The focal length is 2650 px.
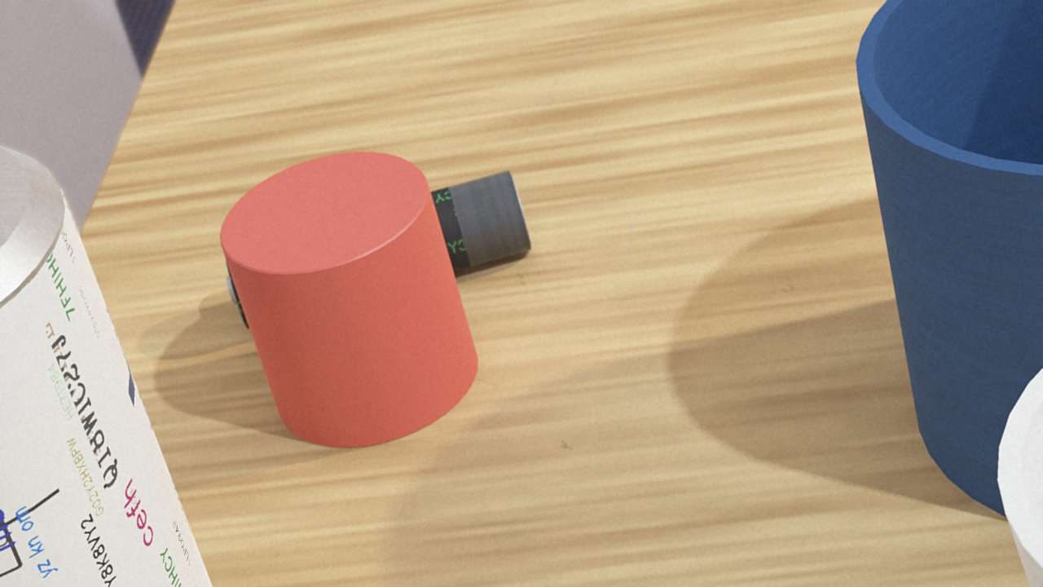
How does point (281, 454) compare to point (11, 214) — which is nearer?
point (11, 214)

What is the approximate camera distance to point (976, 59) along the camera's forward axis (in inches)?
19.72

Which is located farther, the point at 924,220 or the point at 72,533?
the point at 924,220

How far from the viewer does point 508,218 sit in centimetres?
57.3

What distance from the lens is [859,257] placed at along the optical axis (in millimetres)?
554

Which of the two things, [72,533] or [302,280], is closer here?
[72,533]

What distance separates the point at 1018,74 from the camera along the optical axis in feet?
1.663

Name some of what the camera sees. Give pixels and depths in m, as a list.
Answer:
- cylinder (350, 298): 0.518 m

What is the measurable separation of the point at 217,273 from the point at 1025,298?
0.224 meters

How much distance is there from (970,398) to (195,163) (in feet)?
0.814

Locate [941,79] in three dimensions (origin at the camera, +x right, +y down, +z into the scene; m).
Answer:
(0.079, -0.040, 0.497)

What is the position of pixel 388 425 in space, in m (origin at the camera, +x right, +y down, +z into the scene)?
(-0.027, 0.027, 0.535)

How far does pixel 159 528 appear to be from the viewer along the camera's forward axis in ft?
1.390

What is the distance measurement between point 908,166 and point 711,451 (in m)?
0.088

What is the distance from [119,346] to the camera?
0.420m

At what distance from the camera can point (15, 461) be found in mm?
393

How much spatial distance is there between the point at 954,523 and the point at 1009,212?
0.235ft

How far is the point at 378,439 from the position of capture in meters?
0.537
